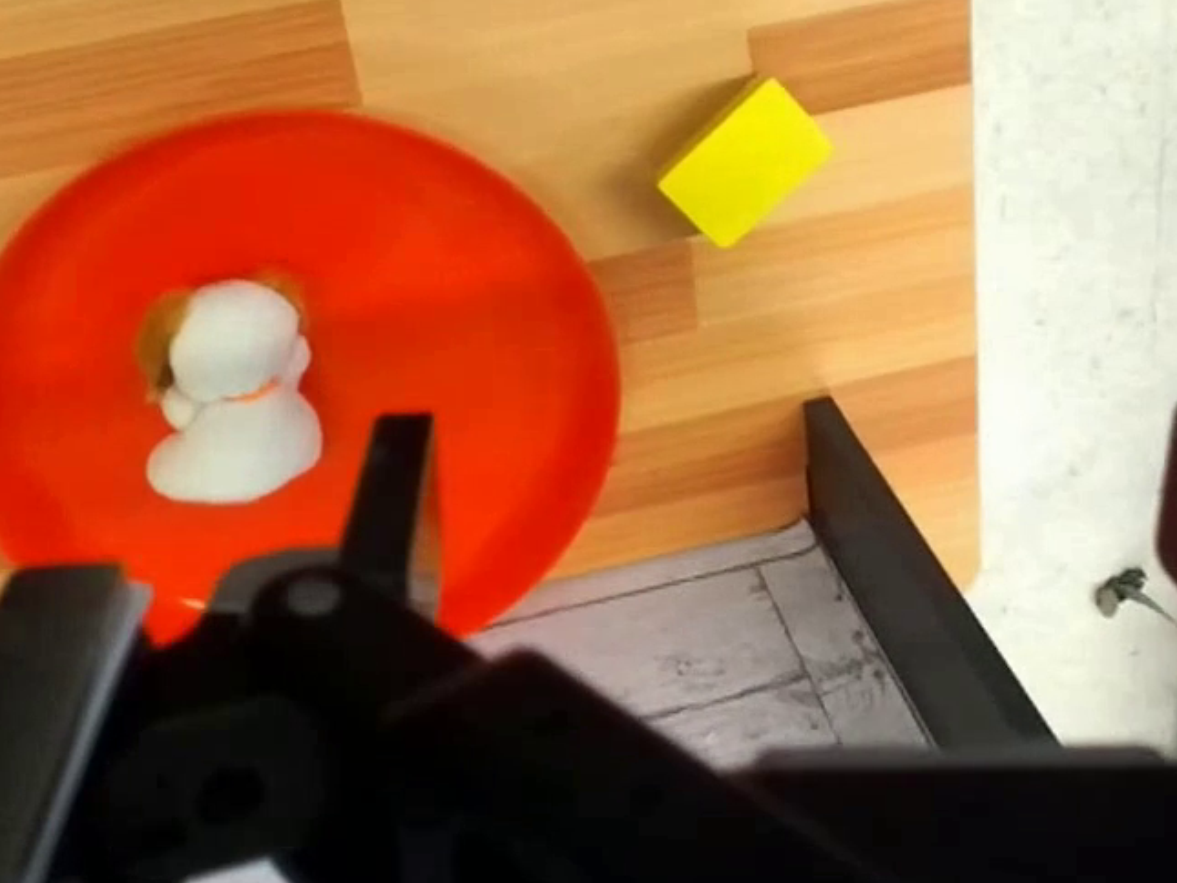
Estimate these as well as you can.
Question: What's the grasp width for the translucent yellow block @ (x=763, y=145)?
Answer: approximately 2.9 cm

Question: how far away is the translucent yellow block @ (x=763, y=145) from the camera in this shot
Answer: approximately 36.4 cm

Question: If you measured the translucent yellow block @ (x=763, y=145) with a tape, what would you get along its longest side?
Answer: approximately 4.2 cm

